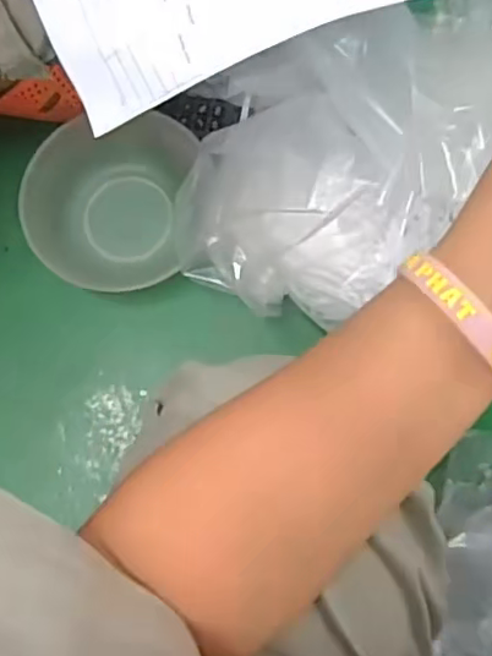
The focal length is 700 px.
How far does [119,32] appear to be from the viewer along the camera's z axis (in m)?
0.396

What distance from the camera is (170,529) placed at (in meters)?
0.291

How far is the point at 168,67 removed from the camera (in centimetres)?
39.0

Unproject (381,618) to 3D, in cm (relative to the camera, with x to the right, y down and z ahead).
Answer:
(6.4, 13.7, 36.4)

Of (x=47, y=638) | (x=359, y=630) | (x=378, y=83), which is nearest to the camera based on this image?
(x=47, y=638)

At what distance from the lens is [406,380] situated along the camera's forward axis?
26.1 cm

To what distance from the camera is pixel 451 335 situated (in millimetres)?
253

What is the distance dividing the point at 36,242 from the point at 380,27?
0.376 meters

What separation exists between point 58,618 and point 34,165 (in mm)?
519

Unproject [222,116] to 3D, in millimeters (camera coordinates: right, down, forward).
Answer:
(-26, -229, 733)

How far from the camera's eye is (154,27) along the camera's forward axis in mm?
387

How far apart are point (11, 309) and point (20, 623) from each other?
1.767 feet

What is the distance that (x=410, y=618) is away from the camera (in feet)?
1.232

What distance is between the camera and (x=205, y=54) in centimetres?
38.3

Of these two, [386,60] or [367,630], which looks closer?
[367,630]

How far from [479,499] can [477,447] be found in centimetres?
5.5

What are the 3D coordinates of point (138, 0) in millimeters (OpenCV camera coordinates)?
(-63, -193, 387)

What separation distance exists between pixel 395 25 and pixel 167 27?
0.696 feet

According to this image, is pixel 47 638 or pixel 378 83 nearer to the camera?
pixel 47 638

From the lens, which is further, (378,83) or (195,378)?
(378,83)

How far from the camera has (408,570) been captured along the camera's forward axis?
36.0cm

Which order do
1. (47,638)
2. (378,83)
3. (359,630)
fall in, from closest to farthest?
(47,638), (359,630), (378,83)

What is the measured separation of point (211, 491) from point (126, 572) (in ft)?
0.150
